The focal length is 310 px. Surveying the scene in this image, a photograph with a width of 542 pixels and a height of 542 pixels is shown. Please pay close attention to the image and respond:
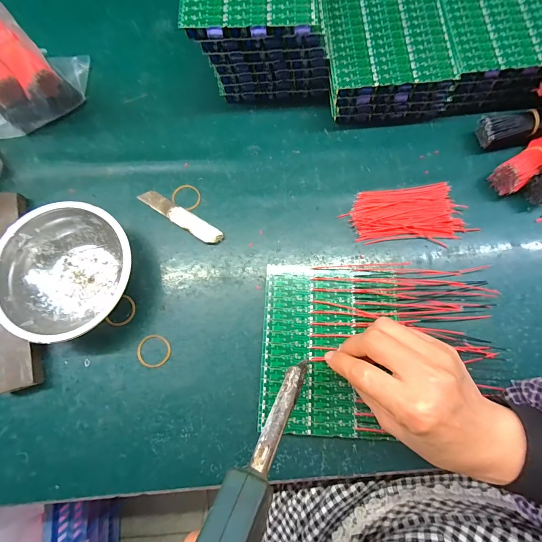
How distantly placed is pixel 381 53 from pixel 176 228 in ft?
0.911

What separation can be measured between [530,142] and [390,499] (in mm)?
407

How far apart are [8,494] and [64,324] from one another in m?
0.150

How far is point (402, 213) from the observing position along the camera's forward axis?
32.2cm

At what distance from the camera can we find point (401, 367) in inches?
8.51

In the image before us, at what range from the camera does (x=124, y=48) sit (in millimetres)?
383

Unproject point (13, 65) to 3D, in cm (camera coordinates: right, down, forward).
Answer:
(-25.9, -20.6, 31.0)

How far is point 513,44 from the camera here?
315 millimetres

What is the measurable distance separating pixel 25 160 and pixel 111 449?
1.096 ft

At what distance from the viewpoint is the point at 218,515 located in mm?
172

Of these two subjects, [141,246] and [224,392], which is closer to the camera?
[224,392]

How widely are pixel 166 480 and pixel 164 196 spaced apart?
0.274 metres

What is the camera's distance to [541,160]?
31.2 cm

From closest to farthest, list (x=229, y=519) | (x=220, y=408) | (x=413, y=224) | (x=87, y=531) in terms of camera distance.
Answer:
(x=229, y=519), (x=220, y=408), (x=413, y=224), (x=87, y=531)

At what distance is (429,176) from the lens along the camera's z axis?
33.9cm

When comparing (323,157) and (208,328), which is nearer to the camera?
(208,328)

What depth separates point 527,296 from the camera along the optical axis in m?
0.302

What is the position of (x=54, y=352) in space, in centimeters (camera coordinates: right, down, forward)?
(-21.1, 8.0, 30.2)

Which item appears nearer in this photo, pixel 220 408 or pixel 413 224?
pixel 220 408

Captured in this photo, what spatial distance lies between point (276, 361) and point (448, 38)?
0.369m

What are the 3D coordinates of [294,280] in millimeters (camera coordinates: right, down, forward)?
(23, 9, 302)

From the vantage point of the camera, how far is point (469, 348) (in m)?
0.290

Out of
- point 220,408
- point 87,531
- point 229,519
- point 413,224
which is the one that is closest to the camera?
point 229,519
